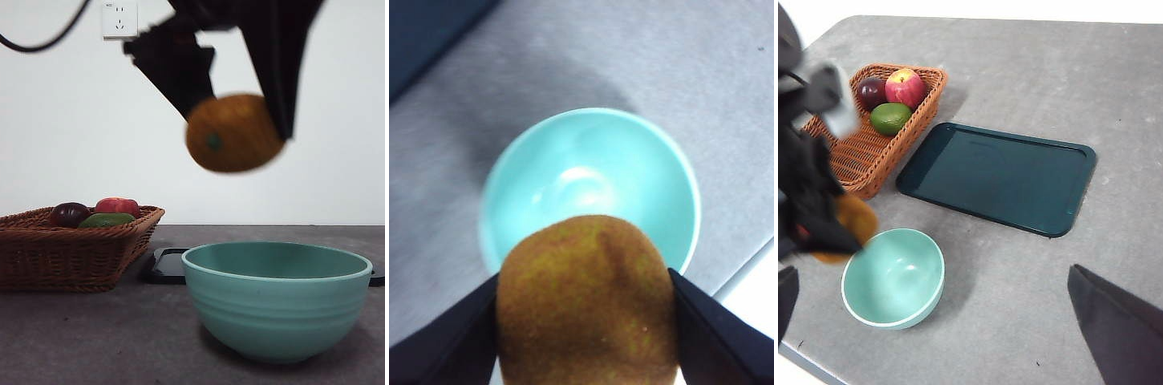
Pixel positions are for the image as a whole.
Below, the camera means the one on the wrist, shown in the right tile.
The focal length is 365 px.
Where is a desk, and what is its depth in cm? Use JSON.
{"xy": [1122, 92], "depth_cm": 59.6}
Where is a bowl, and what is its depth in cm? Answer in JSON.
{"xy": [893, 275], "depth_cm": 46.4}
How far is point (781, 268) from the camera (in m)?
0.522
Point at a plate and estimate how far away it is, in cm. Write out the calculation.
Position in the image: (996, 179)
Endpoints: (918, 149), (1083, 196)
Apparent span = √((1083 − 918)² + (196 − 149)²) = 172 px
True span ≈ 26.8 cm
Depth = focal length × true span / apparent span = 365 × 26.8 / 172 = 56.9 cm
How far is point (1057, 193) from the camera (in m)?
0.494
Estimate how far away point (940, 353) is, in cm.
39.9
